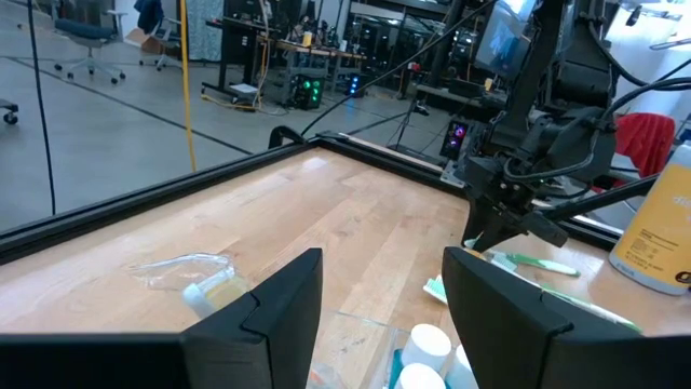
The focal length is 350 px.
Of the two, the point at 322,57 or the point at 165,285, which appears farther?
the point at 322,57

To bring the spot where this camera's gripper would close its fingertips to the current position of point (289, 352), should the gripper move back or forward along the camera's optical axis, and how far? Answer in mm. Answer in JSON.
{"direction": "back", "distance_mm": 38}

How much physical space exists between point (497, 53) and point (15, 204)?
2295mm

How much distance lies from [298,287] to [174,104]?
442.3 cm

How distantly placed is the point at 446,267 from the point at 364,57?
560.5cm

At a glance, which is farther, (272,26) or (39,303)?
(272,26)

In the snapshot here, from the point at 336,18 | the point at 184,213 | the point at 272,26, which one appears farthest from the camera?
the point at 336,18

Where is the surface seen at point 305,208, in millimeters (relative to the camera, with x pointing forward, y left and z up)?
(512, 63, -14)

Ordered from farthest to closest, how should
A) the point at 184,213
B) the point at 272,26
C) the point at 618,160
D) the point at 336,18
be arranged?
the point at 336,18 > the point at 272,26 > the point at 618,160 > the point at 184,213

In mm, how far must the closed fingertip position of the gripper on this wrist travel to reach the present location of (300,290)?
38

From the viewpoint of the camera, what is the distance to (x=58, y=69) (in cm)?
396.2

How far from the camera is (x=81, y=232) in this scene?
0.34m

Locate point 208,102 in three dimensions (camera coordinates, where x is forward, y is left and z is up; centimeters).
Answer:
(430.6, 172.4, 118.6)

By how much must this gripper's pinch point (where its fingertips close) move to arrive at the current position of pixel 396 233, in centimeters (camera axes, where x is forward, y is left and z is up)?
(39.5, -6.0, -3.2)

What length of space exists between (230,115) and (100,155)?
5.902 feet

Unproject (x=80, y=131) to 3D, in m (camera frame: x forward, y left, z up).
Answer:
(2.676, 2.073, 0.517)

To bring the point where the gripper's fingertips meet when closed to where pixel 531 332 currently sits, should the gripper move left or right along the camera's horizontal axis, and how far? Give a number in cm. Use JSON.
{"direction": "right", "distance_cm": 2.3}

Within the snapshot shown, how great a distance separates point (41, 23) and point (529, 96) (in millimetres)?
5549

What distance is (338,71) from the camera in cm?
546.0

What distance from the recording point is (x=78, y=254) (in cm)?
31.9

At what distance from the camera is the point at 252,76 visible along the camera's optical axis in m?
4.91

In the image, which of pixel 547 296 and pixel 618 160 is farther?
pixel 618 160

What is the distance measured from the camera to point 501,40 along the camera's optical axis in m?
1.24

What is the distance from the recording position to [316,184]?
0.60m

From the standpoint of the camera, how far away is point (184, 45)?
3.457ft

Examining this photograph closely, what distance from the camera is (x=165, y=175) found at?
2.37 metres

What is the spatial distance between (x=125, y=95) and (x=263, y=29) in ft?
6.28
